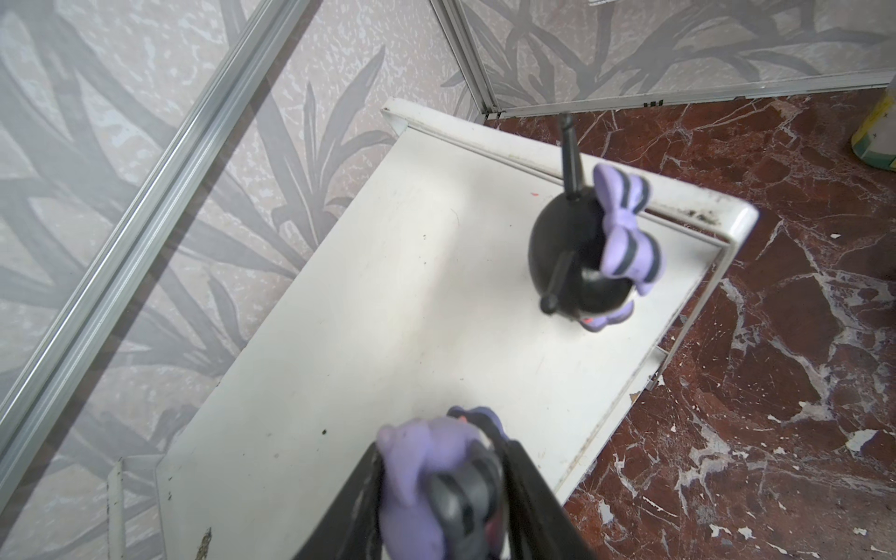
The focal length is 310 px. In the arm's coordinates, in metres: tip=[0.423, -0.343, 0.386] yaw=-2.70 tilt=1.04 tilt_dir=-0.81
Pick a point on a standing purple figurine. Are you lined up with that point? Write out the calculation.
Standing purple figurine: pixel (582, 262)
Where the gripper would land if it went straight down: (443, 460)
Gap right in the image ≈ 0.050 m
Gap up in the image ≈ 0.042 m
Image right, in the arm's axes = (cos(yaw), sin(yaw)) = (cos(-2.70), sin(-2.70)) = (-0.904, -0.427)
Image up, in the arm's axes = (-sin(yaw), cos(yaw)) = (0.427, -0.904)
Move = gap right · image right + gap up · image up = 0.050 · (-0.904, -0.427) + 0.042 · (0.427, -0.904) = (-0.027, -0.059) m
Goal = tip + move = (0.423, -0.343) + (-0.027, -0.059) = (0.396, -0.402) m
Length of the move = √((-0.027)² + (-0.059)²) = 0.065 m
Lined up (within 0.02 m)? 0.065 ≥ 0.02, so no
